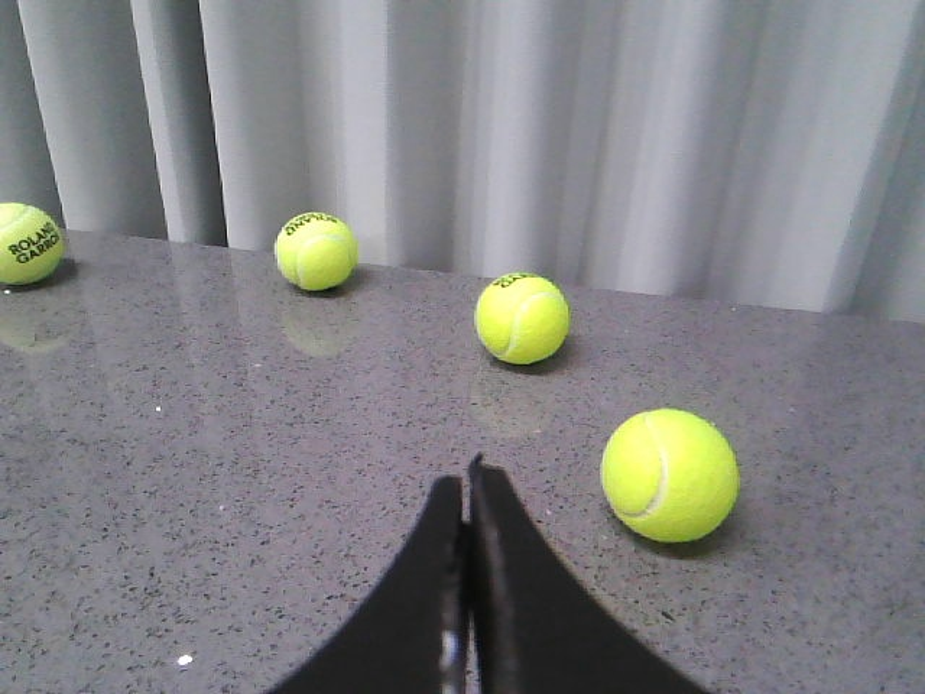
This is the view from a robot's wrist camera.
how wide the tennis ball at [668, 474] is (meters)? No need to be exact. About 0.07m.
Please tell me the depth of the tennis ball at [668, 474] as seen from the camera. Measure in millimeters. Estimated at 344mm.
